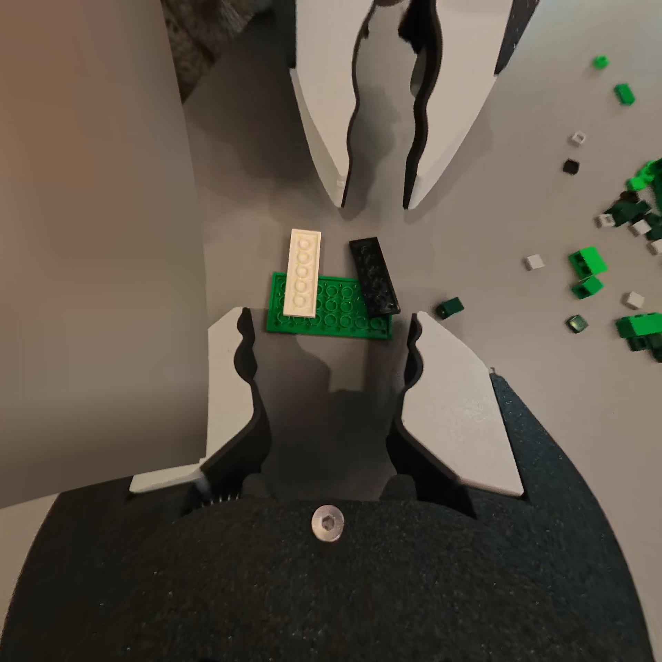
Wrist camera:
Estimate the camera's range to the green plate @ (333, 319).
That's 0.146 metres.
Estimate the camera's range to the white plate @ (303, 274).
That's 0.146 metres.
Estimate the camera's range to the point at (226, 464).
That's 0.064 metres.
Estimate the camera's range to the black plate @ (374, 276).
That's 0.147 metres.
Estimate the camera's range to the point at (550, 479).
That's 0.060 metres.
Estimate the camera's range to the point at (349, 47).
That's 0.099 metres.
